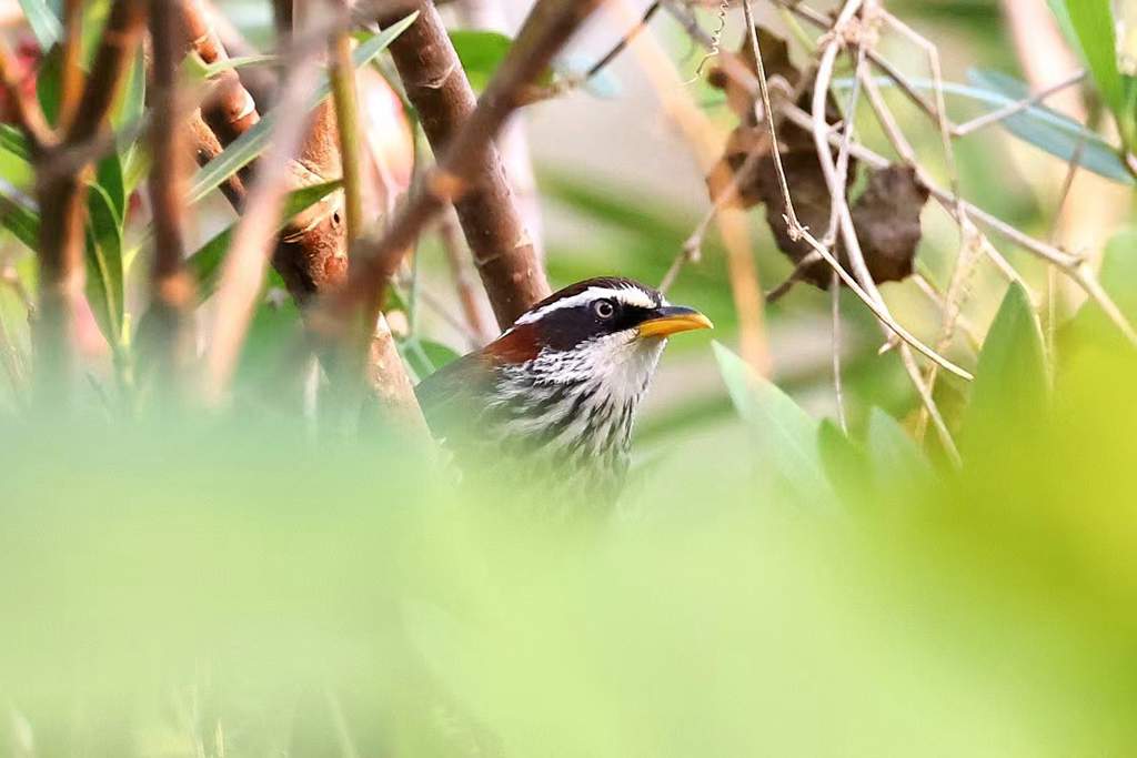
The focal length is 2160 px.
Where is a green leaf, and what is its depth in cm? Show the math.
Pixel: (264, 128)
Endpoints: (189, 195), (416, 11)
Span in pixels = √((416 - 189)² + (195 - 11)²) = 292 px
Physical span ≈ 7.7 cm
Depth = focal length · physical span / span in pixels = 2160 · 7.7 / 292 = 57.0 cm
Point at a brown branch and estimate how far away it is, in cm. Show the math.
Pixel: (254, 232)
Endpoints: (210, 403), (310, 51)
Span in pixels = √((310 - 210)² + (403 - 51)²) = 366 px
Physical span ≈ 7.4 cm
Depth = focal length · physical span / span in pixels = 2160 · 7.4 / 366 = 43.7 cm
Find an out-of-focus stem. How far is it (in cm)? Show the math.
Pixel: (348, 130)
Endpoints: (341, 0), (355, 239)
Span in pixels = √((355 - 341)² + (239 - 0)²) = 239 px
Physical span ≈ 5.1 cm
Depth = focal length · physical span / span in pixels = 2160 · 5.1 / 239 = 46.1 cm
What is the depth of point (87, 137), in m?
0.434
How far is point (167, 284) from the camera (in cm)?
41.8
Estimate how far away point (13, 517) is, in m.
0.336
